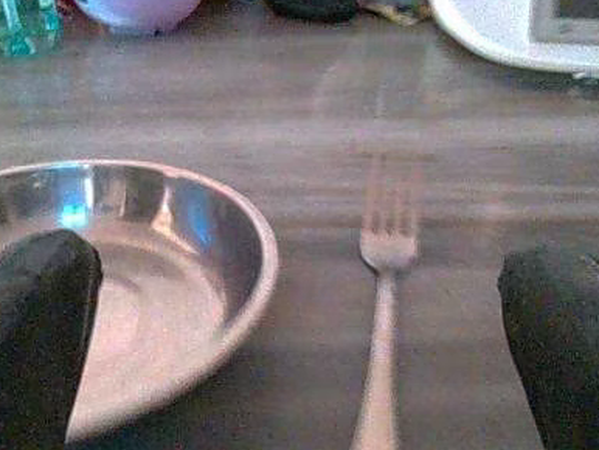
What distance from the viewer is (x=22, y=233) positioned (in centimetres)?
22.9

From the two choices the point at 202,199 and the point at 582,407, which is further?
the point at 202,199

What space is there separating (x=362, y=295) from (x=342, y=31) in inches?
14.07

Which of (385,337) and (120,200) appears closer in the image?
(385,337)

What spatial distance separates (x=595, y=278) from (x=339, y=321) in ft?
0.40

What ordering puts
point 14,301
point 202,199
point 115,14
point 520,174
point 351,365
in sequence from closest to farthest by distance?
point 14,301
point 351,365
point 202,199
point 520,174
point 115,14

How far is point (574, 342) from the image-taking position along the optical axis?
77 millimetres

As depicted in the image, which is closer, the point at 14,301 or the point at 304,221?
the point at 14,301

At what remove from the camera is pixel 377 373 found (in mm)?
180

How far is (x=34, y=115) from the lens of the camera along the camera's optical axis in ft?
1.25

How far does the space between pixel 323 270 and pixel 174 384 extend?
9.2cm

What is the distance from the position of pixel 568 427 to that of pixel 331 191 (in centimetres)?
20.3

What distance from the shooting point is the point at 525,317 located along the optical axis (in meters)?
0.09

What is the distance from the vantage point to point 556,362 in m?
0.08

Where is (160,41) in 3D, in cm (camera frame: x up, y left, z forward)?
(15.0, 11.4, 51.4)

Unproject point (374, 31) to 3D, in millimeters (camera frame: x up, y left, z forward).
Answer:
(156, -60, 519)

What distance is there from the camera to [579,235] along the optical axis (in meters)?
0.25

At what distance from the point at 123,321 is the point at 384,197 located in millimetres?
127

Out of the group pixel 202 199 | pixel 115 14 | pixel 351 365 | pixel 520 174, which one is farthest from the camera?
pixel 115 14

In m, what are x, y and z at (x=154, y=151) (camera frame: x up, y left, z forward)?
(0.038, 0.076, 0.327)

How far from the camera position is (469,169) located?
302mm

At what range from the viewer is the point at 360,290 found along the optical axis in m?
0.21

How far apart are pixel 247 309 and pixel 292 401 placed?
0.101ft
